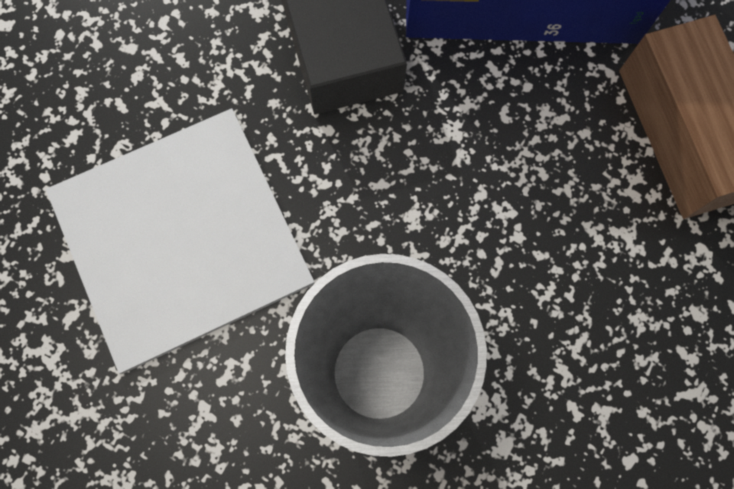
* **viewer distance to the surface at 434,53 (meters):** 0.397
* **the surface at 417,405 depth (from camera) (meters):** 0.330
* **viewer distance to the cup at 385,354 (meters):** 0.353
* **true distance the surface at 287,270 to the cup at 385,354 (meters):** 0.064
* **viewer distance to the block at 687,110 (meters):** 0.349
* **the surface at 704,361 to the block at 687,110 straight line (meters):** 0.122
